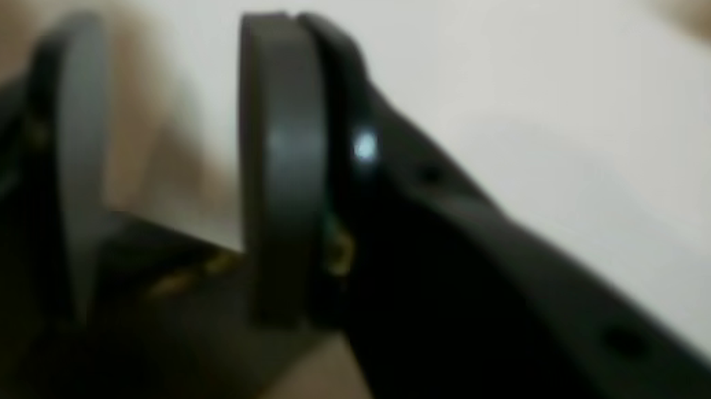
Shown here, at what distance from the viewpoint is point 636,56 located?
0.545 ft

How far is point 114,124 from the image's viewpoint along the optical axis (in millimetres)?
240

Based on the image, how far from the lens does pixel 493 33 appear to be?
6.96 inches

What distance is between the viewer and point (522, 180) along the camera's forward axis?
0.185m

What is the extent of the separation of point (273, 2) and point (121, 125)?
0.245 feet

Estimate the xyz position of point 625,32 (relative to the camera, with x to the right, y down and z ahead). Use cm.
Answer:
(5.4, -3.5, 16.5)

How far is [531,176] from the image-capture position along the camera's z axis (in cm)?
18.3

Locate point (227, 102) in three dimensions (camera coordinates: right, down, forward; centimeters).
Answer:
(-3.8, -2.8, 21.5)

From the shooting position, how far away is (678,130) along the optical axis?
168 mm

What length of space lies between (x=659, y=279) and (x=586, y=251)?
0.048ft

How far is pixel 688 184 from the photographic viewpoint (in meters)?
0.170

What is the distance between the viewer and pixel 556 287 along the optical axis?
0.237 ft

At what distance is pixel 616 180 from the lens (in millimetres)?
176

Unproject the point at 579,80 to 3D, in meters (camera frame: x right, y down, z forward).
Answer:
(0.047, -0.026, 0.172)
